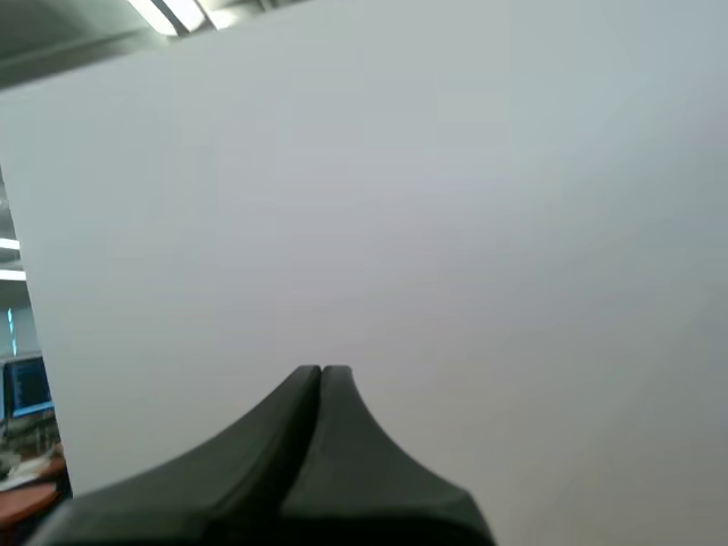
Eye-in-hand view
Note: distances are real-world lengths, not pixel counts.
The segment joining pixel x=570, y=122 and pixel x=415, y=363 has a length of 12.7 in.
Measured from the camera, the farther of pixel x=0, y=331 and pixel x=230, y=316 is pixel x=0, y=331.
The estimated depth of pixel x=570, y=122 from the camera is 19.3 in.
